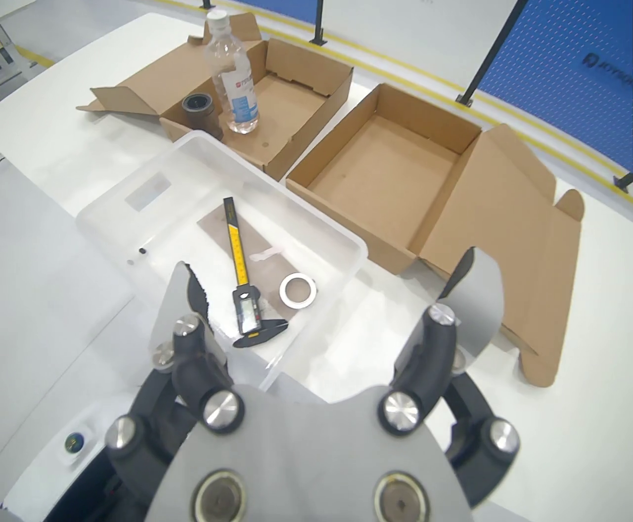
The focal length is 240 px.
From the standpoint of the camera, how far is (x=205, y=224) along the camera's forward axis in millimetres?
375

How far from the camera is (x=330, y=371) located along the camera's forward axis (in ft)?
0.971

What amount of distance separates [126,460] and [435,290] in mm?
373

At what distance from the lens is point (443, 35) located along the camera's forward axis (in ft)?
5.654

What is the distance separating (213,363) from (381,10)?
2708 millimetres

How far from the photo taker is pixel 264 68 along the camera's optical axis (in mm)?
533

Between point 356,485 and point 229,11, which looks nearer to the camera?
point 356,485

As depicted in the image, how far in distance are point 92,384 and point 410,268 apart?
109.1cm

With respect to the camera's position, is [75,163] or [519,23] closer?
[75,163]

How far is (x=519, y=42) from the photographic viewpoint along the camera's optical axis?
1.497 meters

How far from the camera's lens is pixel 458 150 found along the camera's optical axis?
18.21 inches

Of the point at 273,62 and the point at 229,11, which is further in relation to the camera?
the point at 229,11

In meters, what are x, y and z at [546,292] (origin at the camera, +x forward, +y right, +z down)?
(0.353, 0.365, 0.068)

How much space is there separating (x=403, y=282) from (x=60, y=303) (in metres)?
1.226

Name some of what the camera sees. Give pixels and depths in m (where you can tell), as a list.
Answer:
- metal ring [296,290]
- caliper [239,278]: 0.331 m
- clear tray [281,192]

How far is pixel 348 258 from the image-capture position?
31.3cm

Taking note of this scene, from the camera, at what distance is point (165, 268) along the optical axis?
0.342 meters

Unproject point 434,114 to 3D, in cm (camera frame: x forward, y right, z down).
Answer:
(44.4, 23.0, -26.1)
